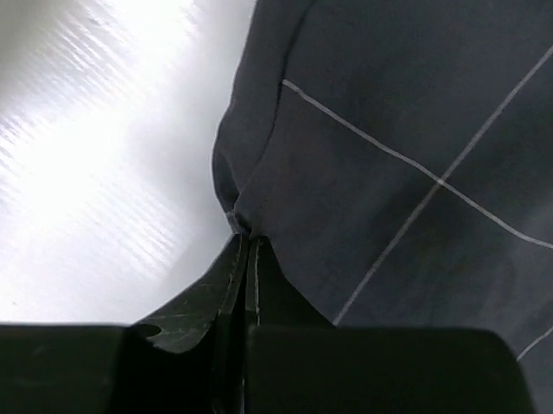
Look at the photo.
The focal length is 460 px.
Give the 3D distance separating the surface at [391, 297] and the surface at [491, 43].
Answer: approximately 9.7cm
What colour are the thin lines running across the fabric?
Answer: White or light grey
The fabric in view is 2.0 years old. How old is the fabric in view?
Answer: The fabric is 2.0 years old.
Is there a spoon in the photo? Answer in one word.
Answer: No
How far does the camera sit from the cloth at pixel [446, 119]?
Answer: approximately 15.4cm
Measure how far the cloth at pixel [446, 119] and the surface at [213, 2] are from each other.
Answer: approximately 8.5cm
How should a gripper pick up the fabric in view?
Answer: Pinch its edge and lift gently
